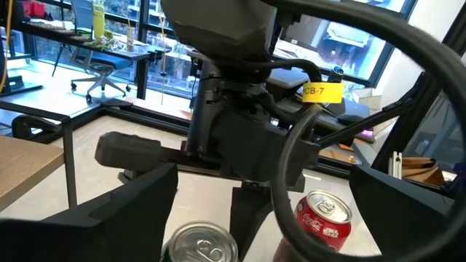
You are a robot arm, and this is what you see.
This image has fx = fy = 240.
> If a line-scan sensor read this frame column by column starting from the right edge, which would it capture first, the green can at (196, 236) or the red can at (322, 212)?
The red can
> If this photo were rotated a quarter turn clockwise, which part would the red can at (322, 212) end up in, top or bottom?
Bottom
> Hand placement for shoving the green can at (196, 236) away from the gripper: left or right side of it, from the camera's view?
Right
